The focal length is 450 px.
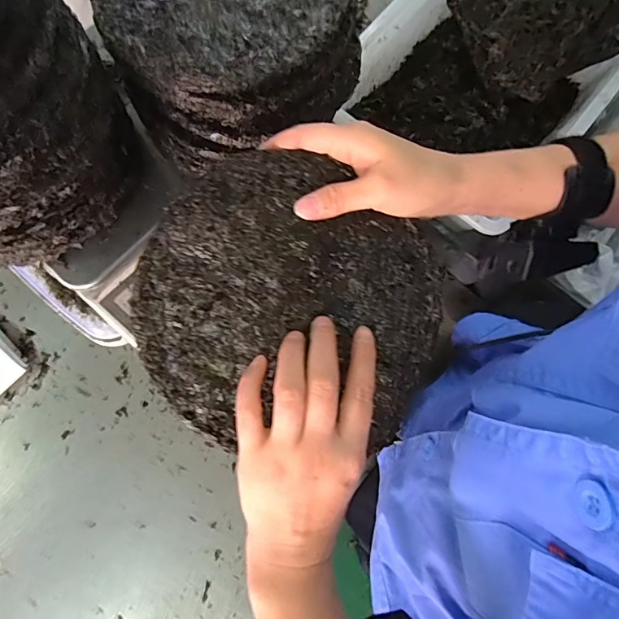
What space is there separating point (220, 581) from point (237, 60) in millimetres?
636

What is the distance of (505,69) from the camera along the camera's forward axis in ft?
1.97

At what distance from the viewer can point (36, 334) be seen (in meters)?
0.68

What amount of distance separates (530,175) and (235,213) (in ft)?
0.64

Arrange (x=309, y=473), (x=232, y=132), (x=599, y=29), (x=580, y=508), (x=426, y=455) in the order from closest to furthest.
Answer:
1. (x=580, y=508)
2. (x=309, y=473)
3. (x=232, y=132)
4. (x=426, y=455)
5. (x=599, y=29)

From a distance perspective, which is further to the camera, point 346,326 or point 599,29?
point 599,29

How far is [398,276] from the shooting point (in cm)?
31.1

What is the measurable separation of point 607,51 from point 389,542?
65.3 centimetres

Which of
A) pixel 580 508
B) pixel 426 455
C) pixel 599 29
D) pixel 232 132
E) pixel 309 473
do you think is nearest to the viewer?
pixel 580 508

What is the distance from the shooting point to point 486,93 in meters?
0.63

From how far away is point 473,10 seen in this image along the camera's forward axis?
61.5 centimetres

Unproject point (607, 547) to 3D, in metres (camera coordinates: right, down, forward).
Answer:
(0.111, 0.088, 0.184)

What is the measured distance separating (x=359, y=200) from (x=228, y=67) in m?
0.15

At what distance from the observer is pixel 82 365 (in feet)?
2.20

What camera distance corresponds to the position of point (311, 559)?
287mm

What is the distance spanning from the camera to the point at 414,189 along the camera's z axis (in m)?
0.28

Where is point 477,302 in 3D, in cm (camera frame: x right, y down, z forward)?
(26.5, -1.3, 73.3)

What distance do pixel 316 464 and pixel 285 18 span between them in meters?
0.32

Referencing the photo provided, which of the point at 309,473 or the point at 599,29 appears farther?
the point at 599,29

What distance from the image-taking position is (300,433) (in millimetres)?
269

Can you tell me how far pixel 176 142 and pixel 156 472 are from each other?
465mm

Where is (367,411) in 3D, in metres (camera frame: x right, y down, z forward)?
(0.035, 0.062, 0.287)

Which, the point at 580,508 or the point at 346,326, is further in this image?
the point at 346,326
